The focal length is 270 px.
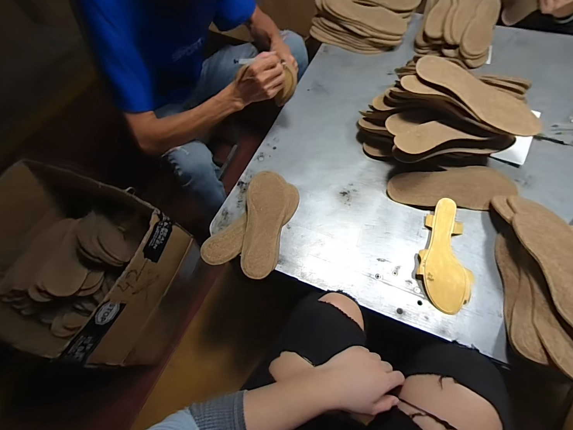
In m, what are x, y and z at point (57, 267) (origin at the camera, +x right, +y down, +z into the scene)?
(-0.660, 0.150, 0.790)

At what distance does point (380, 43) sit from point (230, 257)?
789mm

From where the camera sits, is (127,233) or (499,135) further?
(127,233)

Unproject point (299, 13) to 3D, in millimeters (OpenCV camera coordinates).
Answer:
(56, -890, 1214)

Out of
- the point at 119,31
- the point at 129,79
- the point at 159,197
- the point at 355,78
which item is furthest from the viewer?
the point at 159,197

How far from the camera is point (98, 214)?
804 millimetres

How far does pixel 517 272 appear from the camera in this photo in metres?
0.495

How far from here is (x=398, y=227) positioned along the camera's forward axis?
0.579 m

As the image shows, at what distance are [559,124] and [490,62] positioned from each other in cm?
27.6

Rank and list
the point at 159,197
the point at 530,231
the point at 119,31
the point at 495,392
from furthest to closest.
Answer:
the point at 159,197 > the point at 119,31 > the point at 530,231 > the point at 495,392

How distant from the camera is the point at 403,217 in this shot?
590 mm

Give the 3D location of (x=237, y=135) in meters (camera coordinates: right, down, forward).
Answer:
(-0.230, -0.373, 1.279)

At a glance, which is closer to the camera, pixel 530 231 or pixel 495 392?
pixel 495 392

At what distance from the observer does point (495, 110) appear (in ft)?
1.809

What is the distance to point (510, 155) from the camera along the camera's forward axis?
64.1 cm

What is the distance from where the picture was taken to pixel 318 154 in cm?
69.6

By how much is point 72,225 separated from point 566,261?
1.138 meters

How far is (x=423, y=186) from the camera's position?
1.950ft

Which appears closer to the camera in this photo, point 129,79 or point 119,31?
point 119,31

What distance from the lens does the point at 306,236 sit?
0.580 m

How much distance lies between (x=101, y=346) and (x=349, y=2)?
1.122 metres

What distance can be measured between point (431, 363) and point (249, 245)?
1.186ft

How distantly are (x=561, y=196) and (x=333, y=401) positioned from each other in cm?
64.8
